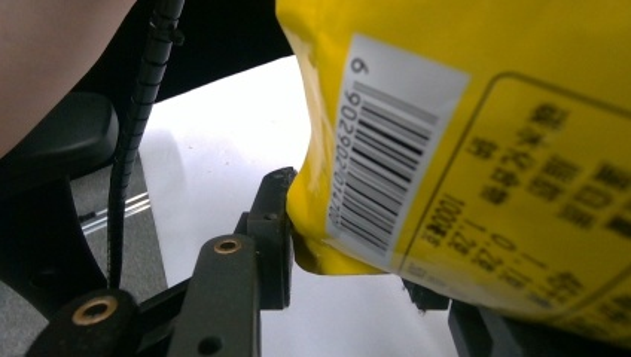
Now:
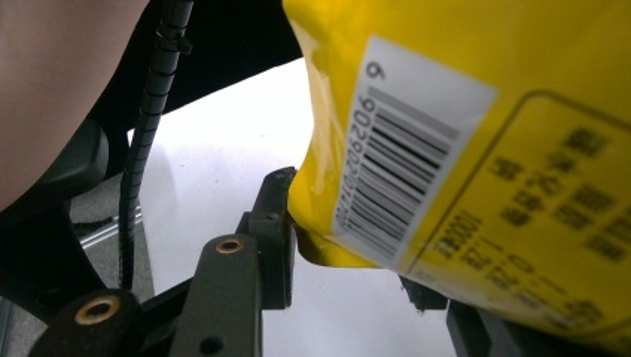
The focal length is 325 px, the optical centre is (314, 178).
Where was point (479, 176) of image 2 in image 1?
moved
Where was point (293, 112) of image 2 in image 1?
[298, 101]
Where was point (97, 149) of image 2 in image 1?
[108, 122]
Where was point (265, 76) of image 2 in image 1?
[269, 67]
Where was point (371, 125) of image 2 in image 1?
moved
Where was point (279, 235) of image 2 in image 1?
on the gripper
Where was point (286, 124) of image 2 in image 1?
[291, 111]
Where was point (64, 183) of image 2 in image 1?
[74, 154]
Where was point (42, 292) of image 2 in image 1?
[36, 273]
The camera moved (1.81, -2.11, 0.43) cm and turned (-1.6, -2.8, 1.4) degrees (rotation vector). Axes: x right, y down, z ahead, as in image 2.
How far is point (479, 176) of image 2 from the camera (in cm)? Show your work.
Same point in image 1: it moved, so can't triangulate
Estimated depth ≈ 4.4 cm
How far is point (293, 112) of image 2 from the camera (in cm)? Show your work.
Same point in image 1: (298, 101)
Lens distortion: small
Without the rotation = (298, 101) rotated by (1.6, 2.8, -1.4) degrees = (312, 92)
Parallax in y = 92 − 112 = -20 px
Pixels from centre = 92 − 178 = -86 px
Depth = (focal length × move down − pixels from centre × move ahead) / parallax = (325 × (-2.11) − (-86) × 0.43) / (-20) = (-685.75 − (-36.98)) / (-20) = -648.77 / (-20) = 32.4 cm
